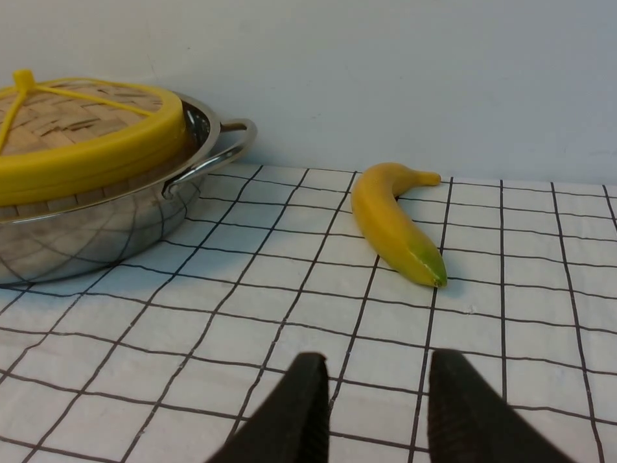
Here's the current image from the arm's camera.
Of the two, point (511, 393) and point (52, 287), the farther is point (52, 287).
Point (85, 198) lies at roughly 16.0 inches from the camera.
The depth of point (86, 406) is 13.8 inches.
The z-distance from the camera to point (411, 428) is 12.5 inches.
